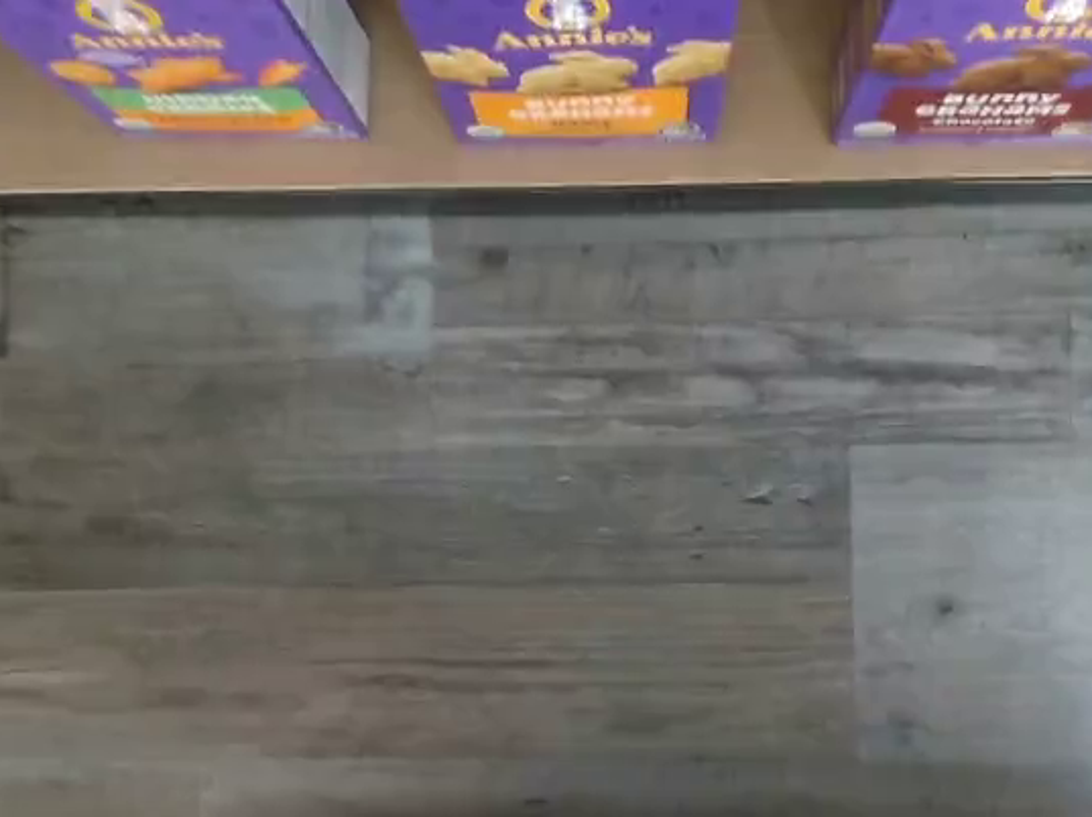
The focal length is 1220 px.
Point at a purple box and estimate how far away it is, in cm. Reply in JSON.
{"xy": [541, 70], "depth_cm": 55.4}
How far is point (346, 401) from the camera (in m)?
0.740
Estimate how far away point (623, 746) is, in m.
0.716
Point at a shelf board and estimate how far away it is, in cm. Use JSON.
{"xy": [45, 147], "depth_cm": 68.9}
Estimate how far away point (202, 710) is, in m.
0.737
